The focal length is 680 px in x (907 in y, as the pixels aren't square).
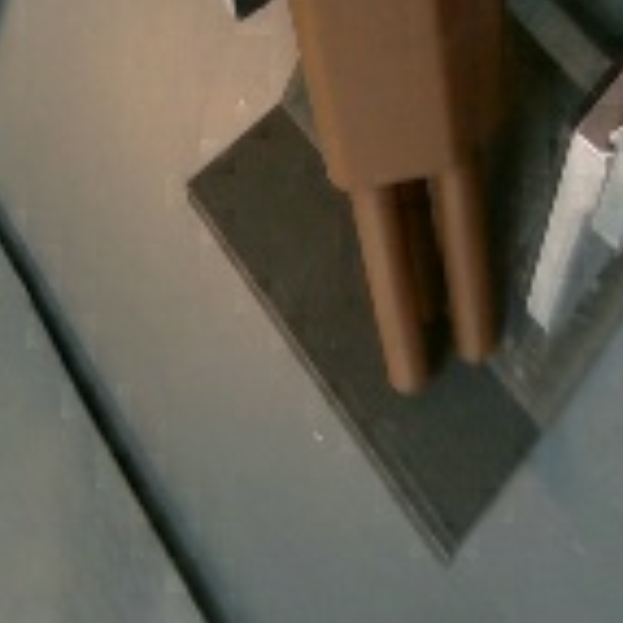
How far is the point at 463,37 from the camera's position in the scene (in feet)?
0.418

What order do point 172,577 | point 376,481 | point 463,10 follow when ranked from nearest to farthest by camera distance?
point 463,10
point 376,481
point 172,577

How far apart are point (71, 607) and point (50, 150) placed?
0.153 meters

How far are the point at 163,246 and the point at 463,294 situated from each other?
0.153m

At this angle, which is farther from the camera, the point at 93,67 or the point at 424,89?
the point at 93,67

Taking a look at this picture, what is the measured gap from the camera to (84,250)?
0.319m

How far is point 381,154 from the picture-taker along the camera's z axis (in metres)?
0.140

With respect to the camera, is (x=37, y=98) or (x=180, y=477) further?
(x=37, y=98)

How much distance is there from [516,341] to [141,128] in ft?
0.563

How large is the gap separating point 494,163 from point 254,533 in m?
0.150

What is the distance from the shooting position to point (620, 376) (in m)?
0.185

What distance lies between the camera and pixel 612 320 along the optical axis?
7.03 inches

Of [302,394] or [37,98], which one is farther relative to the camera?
[37,98]

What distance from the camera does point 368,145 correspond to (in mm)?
139

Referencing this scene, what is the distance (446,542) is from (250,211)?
0.097 m

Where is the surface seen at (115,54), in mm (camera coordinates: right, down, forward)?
(-83, -82, 290)

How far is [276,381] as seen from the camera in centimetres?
26.0

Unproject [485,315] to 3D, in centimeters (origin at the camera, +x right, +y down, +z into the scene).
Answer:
(4.7, 0.1, 18.0)

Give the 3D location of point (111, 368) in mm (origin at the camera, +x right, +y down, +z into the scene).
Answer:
(-90, 19, 318)

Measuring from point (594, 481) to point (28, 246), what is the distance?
0.901ft

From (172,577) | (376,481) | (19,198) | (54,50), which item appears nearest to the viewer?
(376,481)

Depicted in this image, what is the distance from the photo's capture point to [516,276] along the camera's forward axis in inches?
7.56

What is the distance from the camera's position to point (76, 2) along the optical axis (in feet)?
0.988
